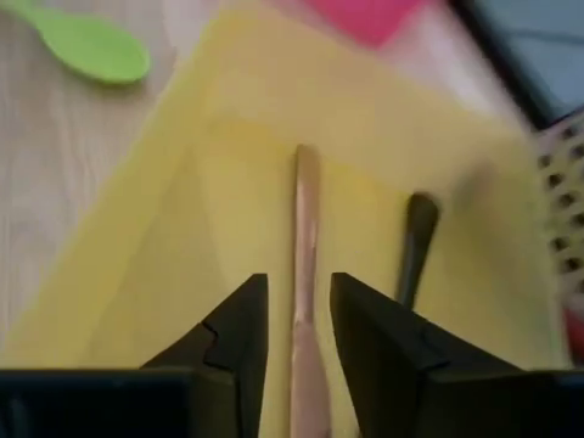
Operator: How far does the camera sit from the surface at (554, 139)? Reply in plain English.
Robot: The camera is separated from the surface at (554, 139) by 23.6 cm.
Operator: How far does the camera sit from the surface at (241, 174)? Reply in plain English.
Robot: The camera is separated from the surface at (241, 174) by 23.6 cm.
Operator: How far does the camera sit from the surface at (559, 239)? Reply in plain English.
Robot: The camera is separated from the surface at (559, 239) by 23.3 cm.
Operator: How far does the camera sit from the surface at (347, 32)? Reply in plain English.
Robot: The camera is separated from the surface at (347, 32) by 34.2 cm.
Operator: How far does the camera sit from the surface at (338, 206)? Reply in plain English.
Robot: The camera is separated from the surface at (338, 206) by 25.1 cm.
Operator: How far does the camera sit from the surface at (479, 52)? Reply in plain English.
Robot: The camera is separated from the surface at (479, 52) by 40.9 cm.
